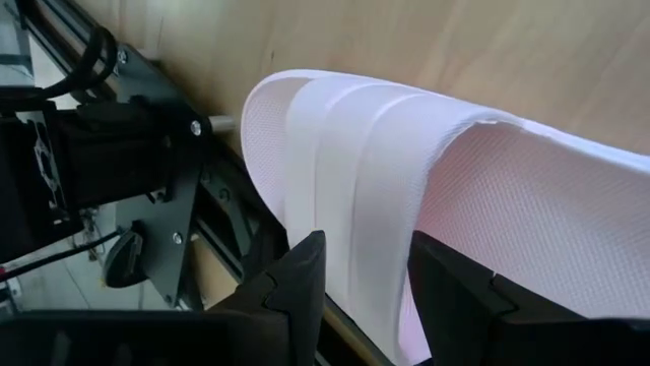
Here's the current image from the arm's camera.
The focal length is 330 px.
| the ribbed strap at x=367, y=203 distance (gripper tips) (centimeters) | 1.5 |
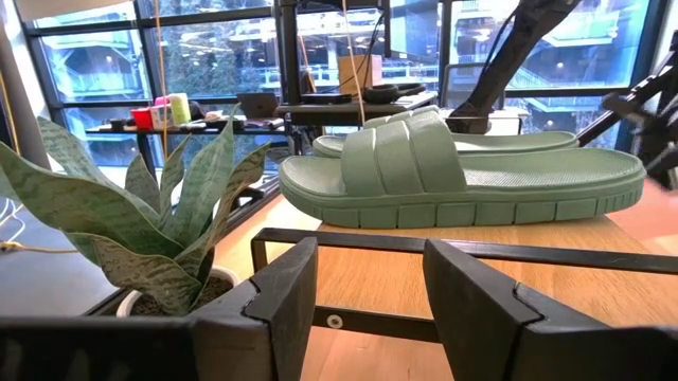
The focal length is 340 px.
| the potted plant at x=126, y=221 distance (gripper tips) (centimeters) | 18.5 |
